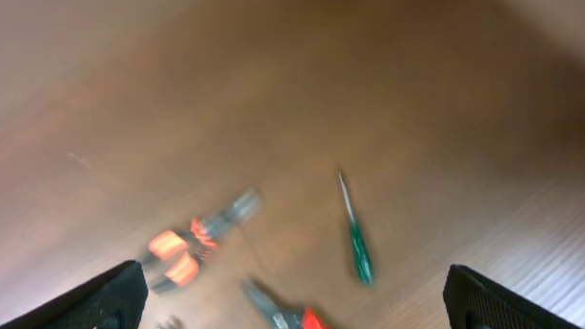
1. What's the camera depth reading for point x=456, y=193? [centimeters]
38.4
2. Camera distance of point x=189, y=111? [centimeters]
44.3
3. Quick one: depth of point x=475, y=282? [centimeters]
7.9
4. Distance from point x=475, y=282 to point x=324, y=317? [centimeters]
31.5
